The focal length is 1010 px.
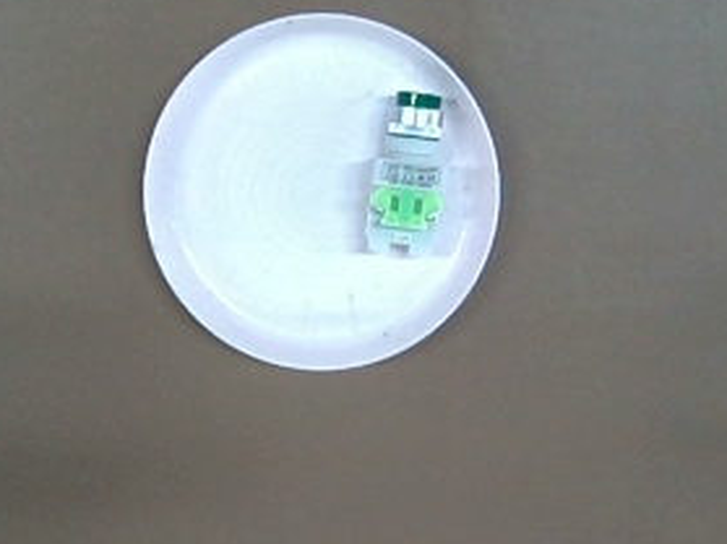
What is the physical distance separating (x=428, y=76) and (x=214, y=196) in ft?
0.418

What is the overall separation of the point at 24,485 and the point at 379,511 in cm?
20.1

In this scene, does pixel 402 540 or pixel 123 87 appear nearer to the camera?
pixel 123 87

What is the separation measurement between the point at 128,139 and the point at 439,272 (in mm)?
179

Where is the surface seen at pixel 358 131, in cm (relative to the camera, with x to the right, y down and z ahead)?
(-0.4, -7.3, 53.4)

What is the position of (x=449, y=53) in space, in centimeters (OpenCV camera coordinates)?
(4.4, -11.3, 53.3)

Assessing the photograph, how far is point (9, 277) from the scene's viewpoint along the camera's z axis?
0.539 meters

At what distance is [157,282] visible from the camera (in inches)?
21.39

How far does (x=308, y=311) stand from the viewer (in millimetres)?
546

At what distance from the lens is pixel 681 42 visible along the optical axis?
1.764 feet

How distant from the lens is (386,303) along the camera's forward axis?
0.547 metres

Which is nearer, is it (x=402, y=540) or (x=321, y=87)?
(x=321, y=87)

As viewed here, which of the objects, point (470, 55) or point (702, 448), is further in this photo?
point (702, 448)

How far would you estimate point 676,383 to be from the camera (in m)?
0.564

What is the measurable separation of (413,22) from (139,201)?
0.172 metres

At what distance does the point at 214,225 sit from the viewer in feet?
1.758

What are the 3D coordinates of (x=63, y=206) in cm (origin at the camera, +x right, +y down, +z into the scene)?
(-16.2, -3.5, 53.5)

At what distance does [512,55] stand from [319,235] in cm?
13.7

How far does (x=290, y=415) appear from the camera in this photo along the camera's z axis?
557 millimetres

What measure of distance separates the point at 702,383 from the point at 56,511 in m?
0.367

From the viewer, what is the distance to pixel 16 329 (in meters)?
0.543
